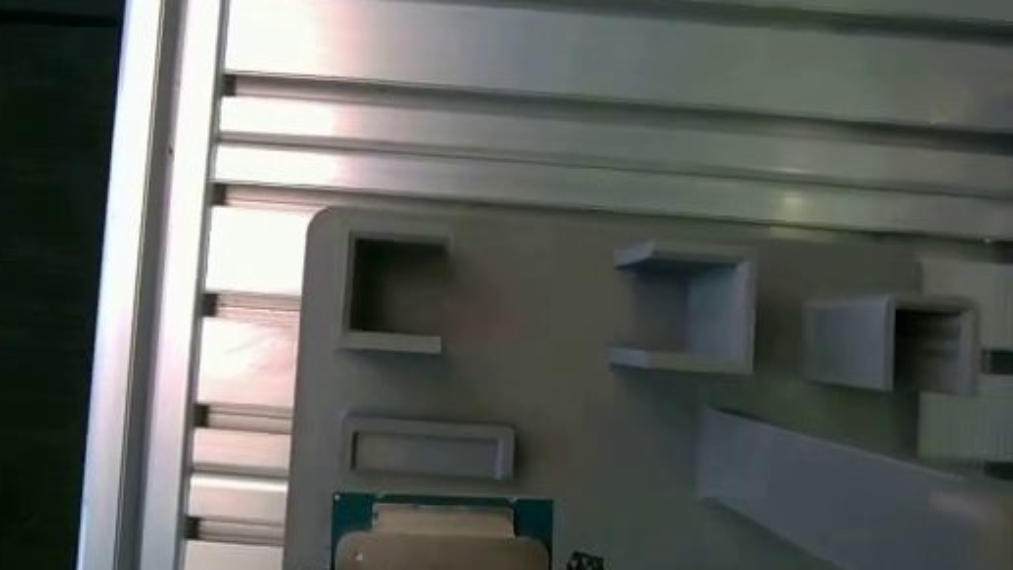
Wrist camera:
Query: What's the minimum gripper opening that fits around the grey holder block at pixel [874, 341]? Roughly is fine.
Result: 1 in
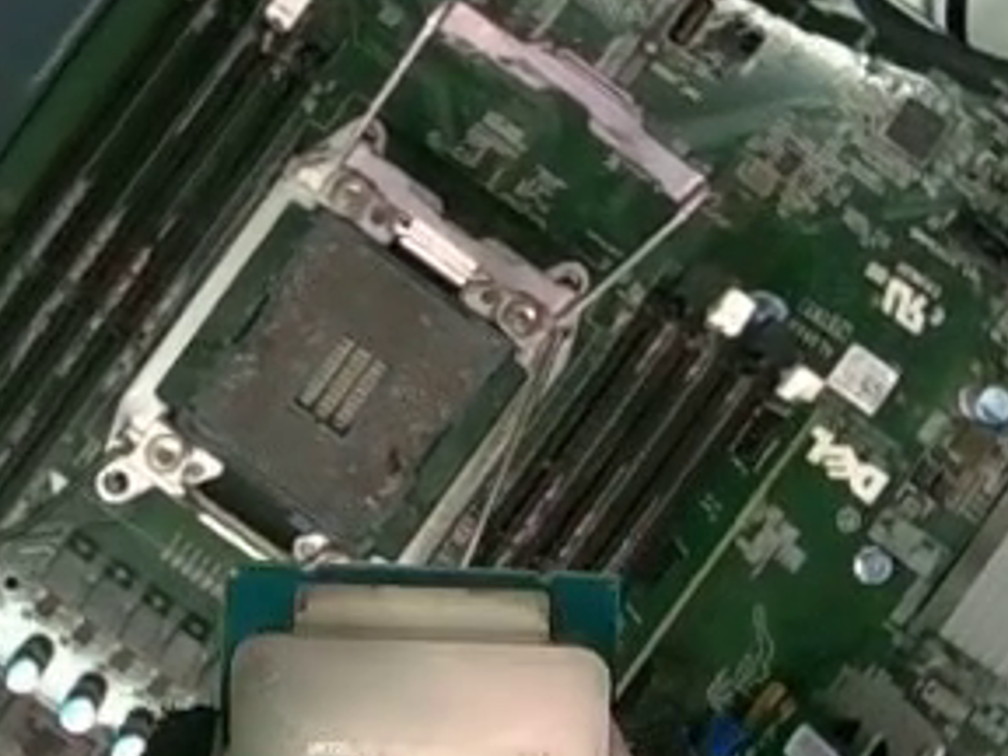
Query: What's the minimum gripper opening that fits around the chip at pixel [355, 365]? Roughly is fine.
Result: 2 in
